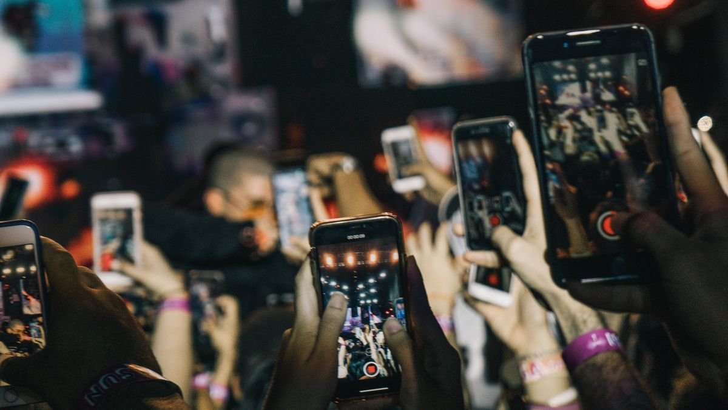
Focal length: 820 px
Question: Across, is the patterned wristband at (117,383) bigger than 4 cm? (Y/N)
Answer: N

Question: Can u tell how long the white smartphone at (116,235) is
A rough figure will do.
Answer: 14 cm

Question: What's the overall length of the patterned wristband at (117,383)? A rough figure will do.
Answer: 7 cm

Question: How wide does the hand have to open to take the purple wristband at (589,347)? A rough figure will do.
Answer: 2 cm

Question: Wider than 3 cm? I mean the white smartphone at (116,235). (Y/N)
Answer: Y

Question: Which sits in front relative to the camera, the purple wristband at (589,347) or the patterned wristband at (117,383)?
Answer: the patterned wristband

